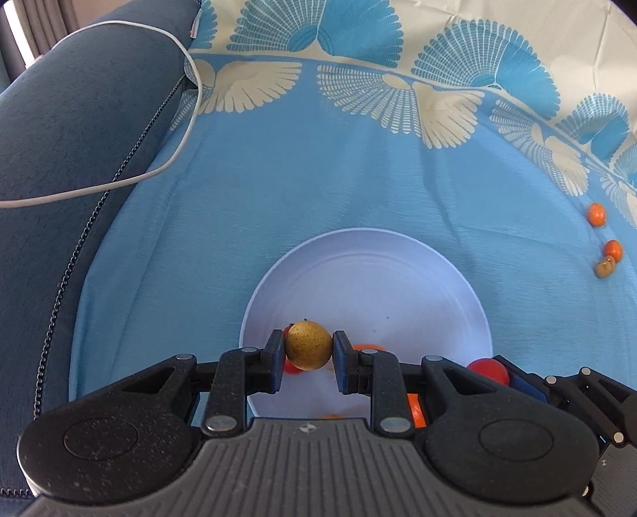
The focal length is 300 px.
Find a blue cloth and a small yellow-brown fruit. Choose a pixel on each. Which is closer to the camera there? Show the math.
Blue cloth: at (319, 179), depth ≈ 28.3 cm
Small yellow-brown fruit: at (309, 345), depth ≈ 12.9 cm
Depths: 12.9 < 28.3
Answer: small yellow-brown fruit
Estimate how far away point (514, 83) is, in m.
0.324
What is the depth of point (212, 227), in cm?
25.2
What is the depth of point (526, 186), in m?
0.315
